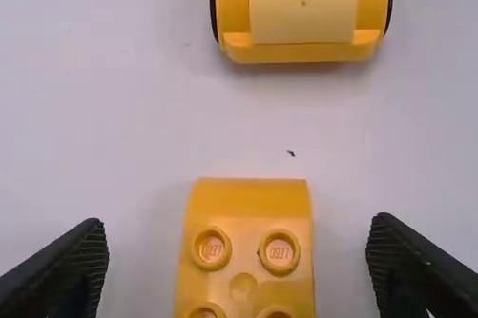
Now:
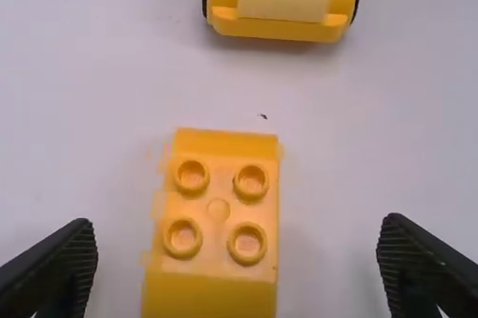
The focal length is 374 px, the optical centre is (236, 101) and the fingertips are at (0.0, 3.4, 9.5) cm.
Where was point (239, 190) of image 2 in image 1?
[266, 264]
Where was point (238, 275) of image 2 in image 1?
out of view
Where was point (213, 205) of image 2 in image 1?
[237, 282]
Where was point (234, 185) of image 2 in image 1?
[259, 257]
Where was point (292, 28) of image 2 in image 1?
[316, 49]
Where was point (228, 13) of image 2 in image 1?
[242, 40]
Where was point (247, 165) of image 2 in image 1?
[273, 232]
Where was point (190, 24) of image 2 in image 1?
[202, 46]
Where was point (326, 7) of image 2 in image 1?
[354, 22]
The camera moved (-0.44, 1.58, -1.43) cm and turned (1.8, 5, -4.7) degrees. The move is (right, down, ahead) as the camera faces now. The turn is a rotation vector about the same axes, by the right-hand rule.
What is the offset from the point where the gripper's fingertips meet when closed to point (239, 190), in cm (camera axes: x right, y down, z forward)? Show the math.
In image 1: (266, 264)
Lens distortion: small
With the camera's turn undone = (266, 264) rotated by (-1.8, -5, 4.7) degrees = (219, 278)
Parallax in y = 278 - 190 = 88 px
Pixels from centre = 278 - 101 = 177 px
Depth = (focal length * move down - pixels from centre * move ahead) / parallax = (374 * 1.58 - 177 * (-1.43)) / 88 = (590.92 - (-253.11)) / 88 = 844.03 / 88 = 9.6 cm
Right of the camera = (x - centre x) * depth / focal length = (239 - 236) * 9.6 / 374 = 0.1 cm
Down from the camera = (y - centre y) * depth / focal length = (190 - 101) * 9.6 / 374 = 2.3 cm
Offset = (right, down, depth) - fingertips = (0.1, 2.3, 9.6) - (0.0, 3.4, 9.5) = (0.1, -1.1, 0.1) cm
Between the fingers? maybe
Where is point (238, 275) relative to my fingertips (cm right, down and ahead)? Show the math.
In image 1: out of view, so can't triangulate
Depth ≈ 8.5 cm
Right of the camera = (x - centre x) * depth / focal length = (238 - 236) * 8.5 / 374 = 0.0 cm
Down from the camera = (y - centre y) * depth / focal length = (275 - 101) * 8.5 / 374 = 4.0 cm
Offset = (right, down, depth) - fingertips = (0.0, 4.0, 8.5) - (0.0, 3.4, 9.5) = (0.0, 0.6, -1.0) cm
Between the fingers? yes
